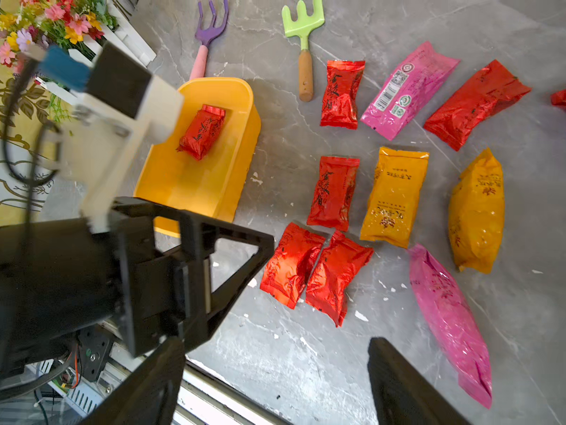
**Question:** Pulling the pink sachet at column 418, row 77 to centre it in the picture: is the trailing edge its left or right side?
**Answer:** right

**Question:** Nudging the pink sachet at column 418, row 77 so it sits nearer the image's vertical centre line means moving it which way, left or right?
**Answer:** left

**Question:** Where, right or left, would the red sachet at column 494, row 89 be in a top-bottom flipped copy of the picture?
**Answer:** right

